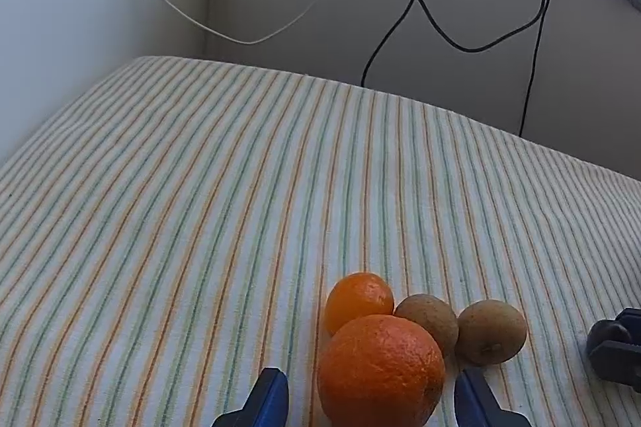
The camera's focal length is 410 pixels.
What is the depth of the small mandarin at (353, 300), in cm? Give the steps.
True size: about 2.5 cm
Edges: (323, 312), (390, 286)
Size in pixels = sqrt((390 - 323)^2 + (312 - 286)^2) = 72 px
Depth = focal length * true size / size in pixels = 410 * 2.5 / 72 = 14.2 cm
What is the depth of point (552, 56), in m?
0.41
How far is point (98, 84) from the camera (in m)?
0.22
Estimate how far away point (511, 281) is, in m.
0.19
